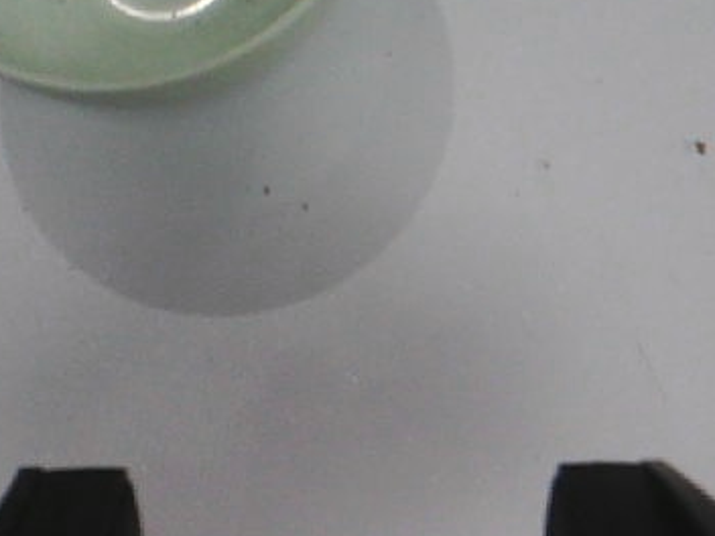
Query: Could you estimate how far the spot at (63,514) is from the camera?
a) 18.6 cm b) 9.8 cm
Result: b)
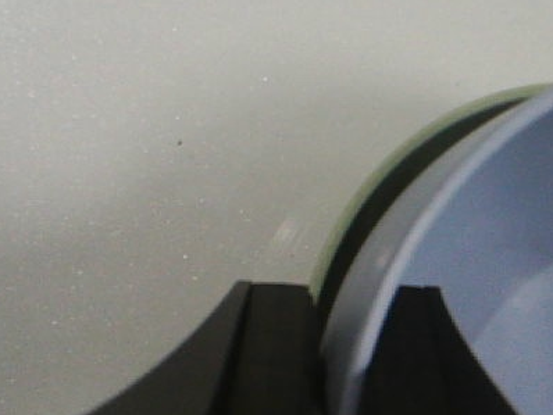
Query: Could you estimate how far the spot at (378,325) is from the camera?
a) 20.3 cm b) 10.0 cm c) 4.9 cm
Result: b)
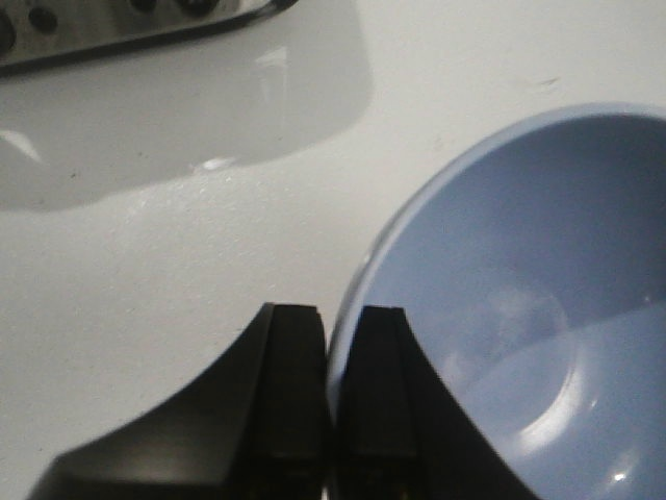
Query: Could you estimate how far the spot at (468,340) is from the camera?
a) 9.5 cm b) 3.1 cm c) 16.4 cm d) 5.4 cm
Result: c)
